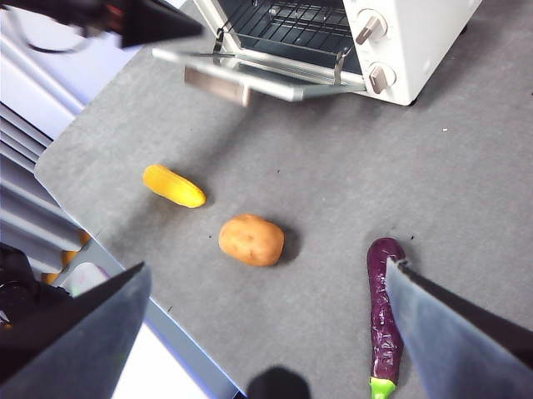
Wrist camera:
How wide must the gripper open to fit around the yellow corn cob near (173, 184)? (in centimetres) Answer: Roughly 4.1 cm.
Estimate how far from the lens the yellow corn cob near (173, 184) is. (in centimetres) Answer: Roughly 57.7 cm.
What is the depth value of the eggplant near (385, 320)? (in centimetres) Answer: Roughly 37.0 cm.
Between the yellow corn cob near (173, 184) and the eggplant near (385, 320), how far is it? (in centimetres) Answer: Roughly 36.3 cm.
